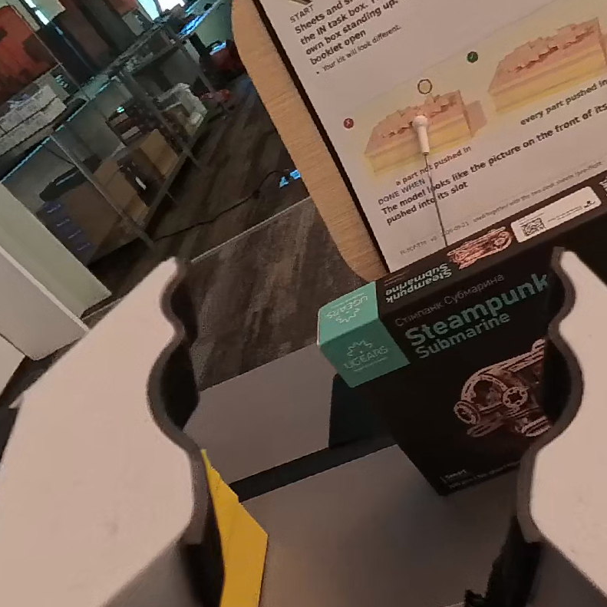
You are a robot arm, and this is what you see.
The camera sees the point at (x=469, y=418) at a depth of 384 mm.
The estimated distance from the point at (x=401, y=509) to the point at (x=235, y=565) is 126 mm.
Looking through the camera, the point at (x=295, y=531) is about 494 mm away.
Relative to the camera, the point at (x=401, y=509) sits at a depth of 450 mm.
